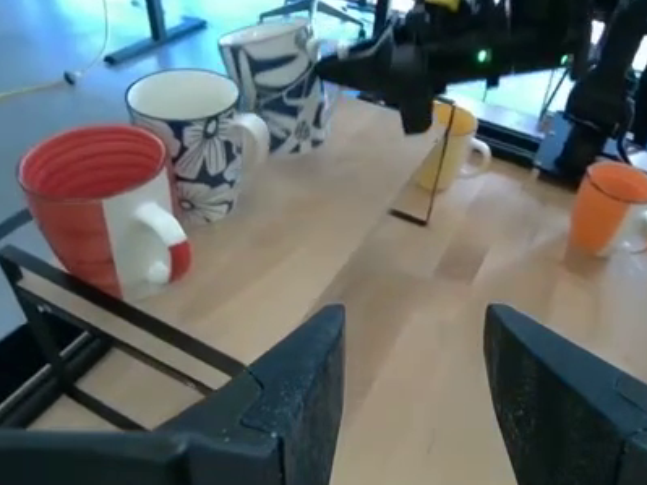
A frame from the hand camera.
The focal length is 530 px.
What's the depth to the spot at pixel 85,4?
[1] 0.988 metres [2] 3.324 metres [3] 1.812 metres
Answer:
2
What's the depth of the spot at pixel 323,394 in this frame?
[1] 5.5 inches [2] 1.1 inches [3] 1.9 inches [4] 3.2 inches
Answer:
4
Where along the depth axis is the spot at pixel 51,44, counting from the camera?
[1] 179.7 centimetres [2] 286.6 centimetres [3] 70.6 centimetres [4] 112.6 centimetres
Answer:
2
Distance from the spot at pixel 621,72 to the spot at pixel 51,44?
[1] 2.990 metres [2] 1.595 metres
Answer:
1
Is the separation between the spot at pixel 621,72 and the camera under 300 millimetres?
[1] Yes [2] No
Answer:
2
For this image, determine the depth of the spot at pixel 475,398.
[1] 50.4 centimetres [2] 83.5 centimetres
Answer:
1
